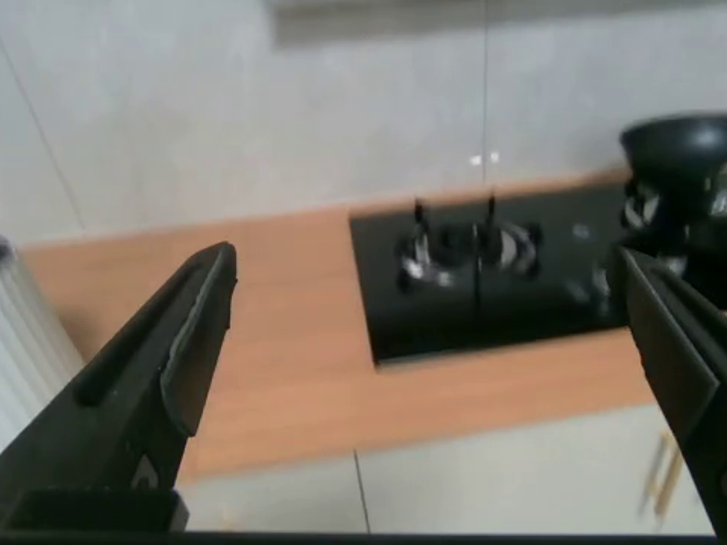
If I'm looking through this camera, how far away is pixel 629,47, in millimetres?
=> 935 millimetres
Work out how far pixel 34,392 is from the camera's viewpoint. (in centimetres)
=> 49 centimetres
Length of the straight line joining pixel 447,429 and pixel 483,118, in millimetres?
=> 690 millimetres
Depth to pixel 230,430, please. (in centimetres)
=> 51 centimetres
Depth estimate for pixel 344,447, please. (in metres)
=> 0.49 metres
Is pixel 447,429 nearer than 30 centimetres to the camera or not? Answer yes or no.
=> no
